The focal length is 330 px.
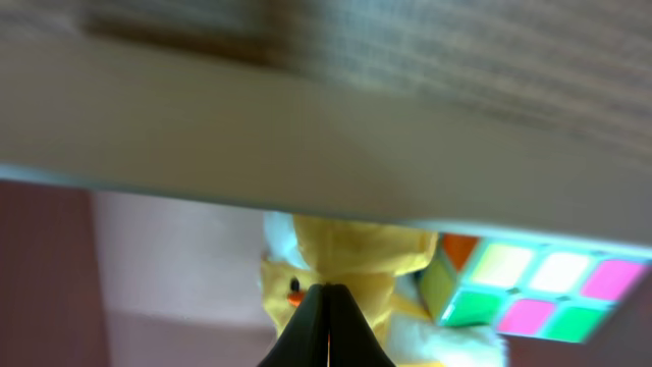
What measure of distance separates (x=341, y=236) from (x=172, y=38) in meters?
0.090

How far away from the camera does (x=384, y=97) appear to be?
128 millimetres

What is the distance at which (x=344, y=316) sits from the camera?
72mm

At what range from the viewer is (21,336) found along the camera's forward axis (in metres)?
0.165

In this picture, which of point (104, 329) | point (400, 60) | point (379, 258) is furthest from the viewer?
point (104, 329)

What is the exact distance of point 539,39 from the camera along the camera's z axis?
0.125 metres

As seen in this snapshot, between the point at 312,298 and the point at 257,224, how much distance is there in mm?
74

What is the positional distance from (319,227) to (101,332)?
153 mm

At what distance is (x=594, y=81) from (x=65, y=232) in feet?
0.767

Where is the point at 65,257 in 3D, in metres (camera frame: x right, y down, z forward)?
(-0.118, 0.034, 0.150)

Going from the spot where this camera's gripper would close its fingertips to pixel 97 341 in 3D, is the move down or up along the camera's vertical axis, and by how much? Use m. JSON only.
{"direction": "down", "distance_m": 0.050}

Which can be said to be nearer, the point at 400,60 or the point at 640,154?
the point at 400,60

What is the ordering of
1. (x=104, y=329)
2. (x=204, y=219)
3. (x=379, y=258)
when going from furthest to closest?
(x=104, y=329) → (x=204, y=219) → (x=379, y=258)

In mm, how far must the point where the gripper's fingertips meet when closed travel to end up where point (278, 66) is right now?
83

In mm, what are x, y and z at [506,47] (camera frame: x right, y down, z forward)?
(70, -51, 125)

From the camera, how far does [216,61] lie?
0.390ft

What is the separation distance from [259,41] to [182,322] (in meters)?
0.146

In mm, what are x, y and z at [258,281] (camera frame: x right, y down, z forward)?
(-32, 50, 165)

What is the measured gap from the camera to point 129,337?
0.175 meters

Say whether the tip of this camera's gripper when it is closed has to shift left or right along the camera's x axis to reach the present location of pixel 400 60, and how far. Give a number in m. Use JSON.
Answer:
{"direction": "right", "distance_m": 0.029}

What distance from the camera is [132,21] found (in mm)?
111

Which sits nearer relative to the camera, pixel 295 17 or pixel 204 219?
pixel 295 17

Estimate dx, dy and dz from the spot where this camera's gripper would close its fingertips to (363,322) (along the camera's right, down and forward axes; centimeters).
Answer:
(0.9, -0.5, -2.5)

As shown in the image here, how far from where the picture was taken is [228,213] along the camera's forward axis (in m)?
0.146

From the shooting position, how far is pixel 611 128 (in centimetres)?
14.4

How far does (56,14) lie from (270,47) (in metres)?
0.071
